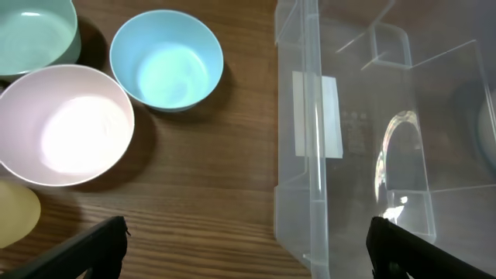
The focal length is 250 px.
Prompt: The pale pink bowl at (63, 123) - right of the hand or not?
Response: No

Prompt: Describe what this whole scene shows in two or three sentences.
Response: Several pastel bowls sit on the left side of a wooden surface, some of them cut off by the edge of the photo. A large see-through plastic container takes up the right side. Two dark gripper tips poke in from the bottom.

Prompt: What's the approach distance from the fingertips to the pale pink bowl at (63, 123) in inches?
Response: Approximately 7.1 in

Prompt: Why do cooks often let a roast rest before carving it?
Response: Resting helps the meat hold on to its juices when it is cut.

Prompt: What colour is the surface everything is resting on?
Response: Dark brown

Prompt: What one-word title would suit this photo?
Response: Tableware

